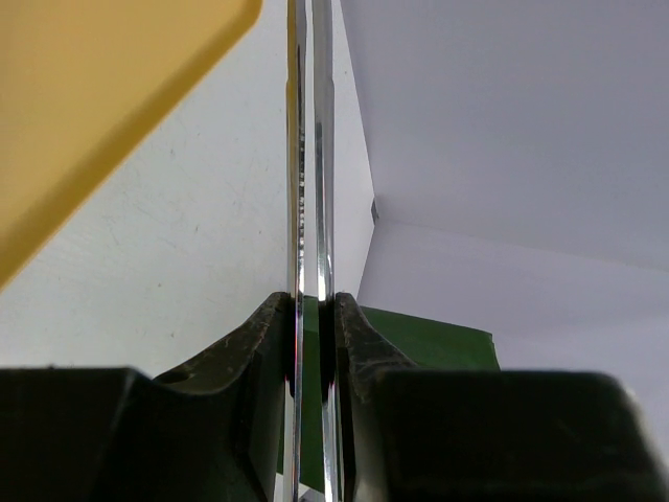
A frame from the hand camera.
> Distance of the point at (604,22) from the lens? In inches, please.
17.3
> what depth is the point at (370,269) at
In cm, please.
113.0
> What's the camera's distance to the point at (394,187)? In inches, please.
37.9
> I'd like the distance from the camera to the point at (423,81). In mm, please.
601
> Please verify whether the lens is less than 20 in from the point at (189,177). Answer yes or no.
Yes
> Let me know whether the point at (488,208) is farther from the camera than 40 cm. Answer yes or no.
Yes
